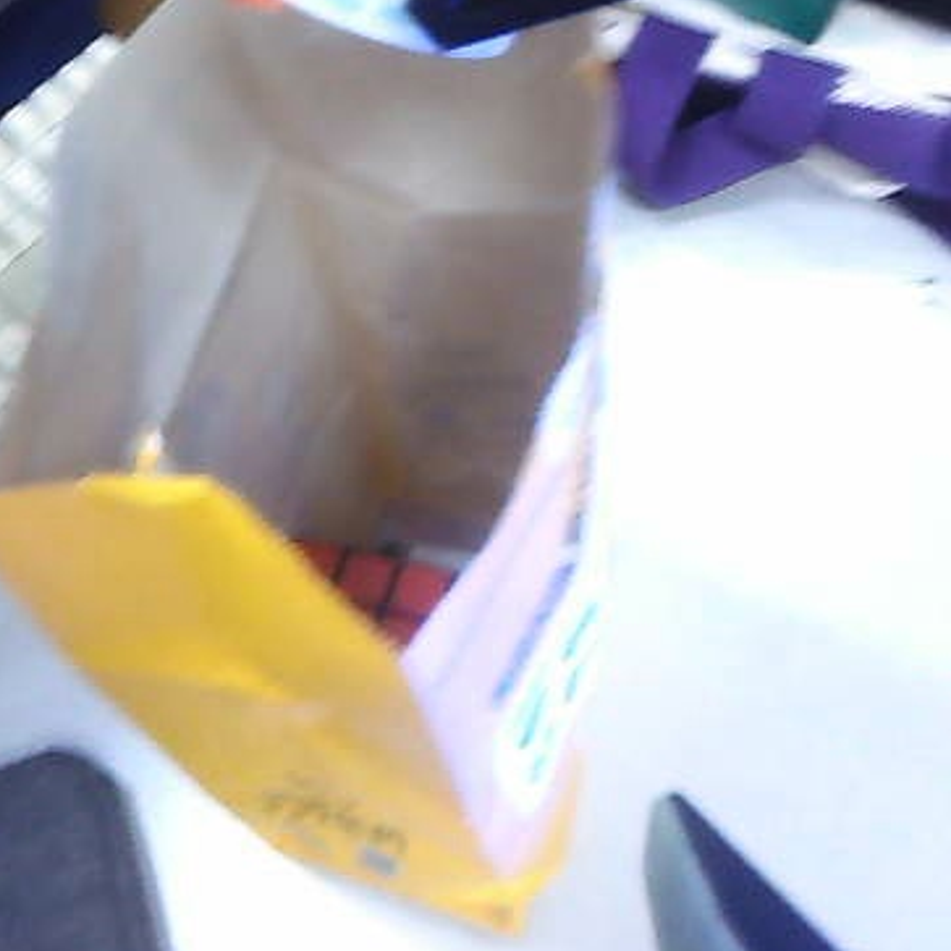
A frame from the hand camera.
[request] Work out how far the red-squared puzzle cube near 373,580 is from the camera's viewpoint. (Unit: cm) No need to be exact. Number only.
[reply] 42
[request] The red-squared puzzle cube near 373,580, left or right of the fingertips, and how much, in cm? No need to be exact. Number only. Count right as positive.
[reply] +3
